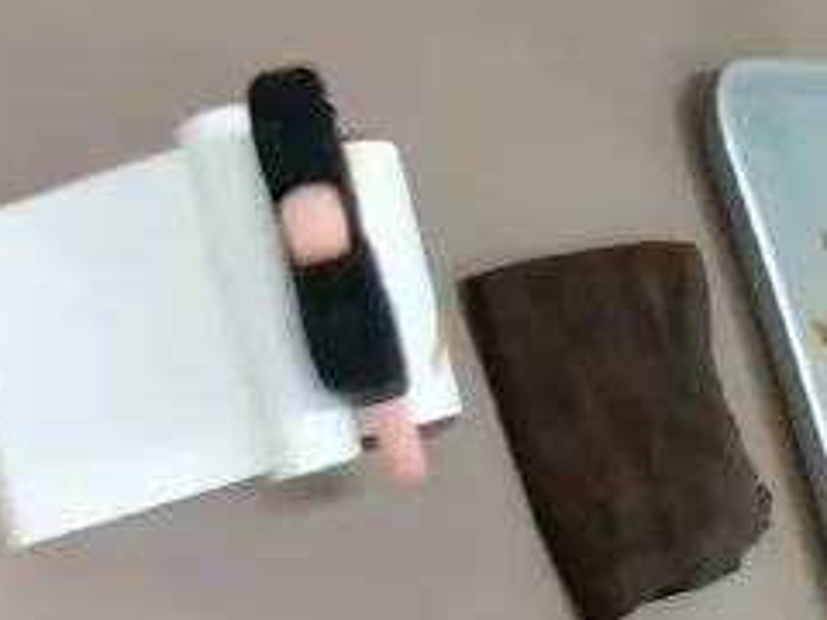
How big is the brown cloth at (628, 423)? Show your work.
True size ~ 16.4 cm
Edge pixels: (572, 252), (682, 589)
Apparent size = sqrt((682 - 572)**2 + (589 - 252)**2) = 354 px
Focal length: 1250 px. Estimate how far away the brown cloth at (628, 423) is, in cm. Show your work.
Distance = focal length * true size / apparent size = 1250 * 16.4 / 354 = 57.9 cm
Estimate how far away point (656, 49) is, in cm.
69.0
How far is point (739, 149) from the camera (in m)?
0.724
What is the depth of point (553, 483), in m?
0.535
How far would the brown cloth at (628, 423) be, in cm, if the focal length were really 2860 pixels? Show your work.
Distance = focal length * true size / apparent size = 2860 * 16.4 / 354 = 132.5 cm
